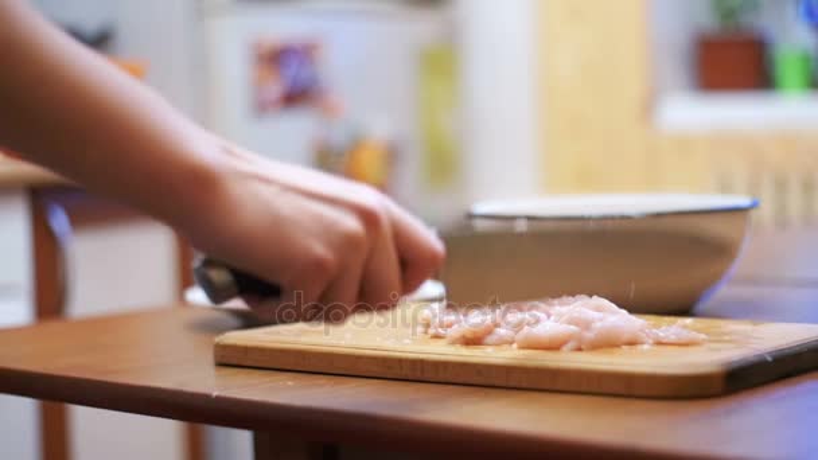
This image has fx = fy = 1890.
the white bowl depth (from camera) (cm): 149
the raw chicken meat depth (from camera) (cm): 126
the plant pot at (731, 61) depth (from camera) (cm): 389
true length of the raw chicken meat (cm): 19
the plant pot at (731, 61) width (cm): 14
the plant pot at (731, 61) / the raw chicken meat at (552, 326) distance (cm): 273
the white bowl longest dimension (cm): 22
